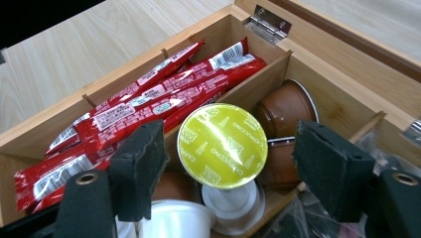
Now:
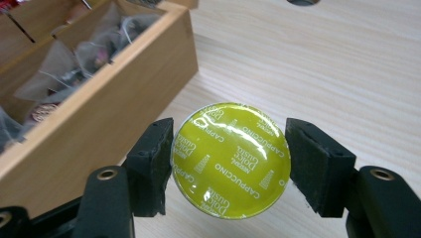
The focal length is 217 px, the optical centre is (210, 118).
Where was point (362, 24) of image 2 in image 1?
out of view
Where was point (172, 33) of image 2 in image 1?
out of view
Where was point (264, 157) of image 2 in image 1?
moved
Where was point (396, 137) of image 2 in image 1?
out of view
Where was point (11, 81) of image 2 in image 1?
out of view
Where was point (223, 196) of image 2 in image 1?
moved
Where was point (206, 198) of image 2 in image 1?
moved
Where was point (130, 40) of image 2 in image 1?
out of view
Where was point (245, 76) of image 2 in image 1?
out of view
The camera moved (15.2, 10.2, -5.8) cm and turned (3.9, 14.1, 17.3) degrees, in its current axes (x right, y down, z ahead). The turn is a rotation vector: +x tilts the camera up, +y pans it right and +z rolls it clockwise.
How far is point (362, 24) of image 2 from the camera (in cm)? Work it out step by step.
Same point in image 1: out of view, so can't triangulate
Depth ≈ 26.5 cm
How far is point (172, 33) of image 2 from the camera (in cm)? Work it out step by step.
Same point in image 1: out of view, so can't triangulate
Depth ≈ 17.5 cm
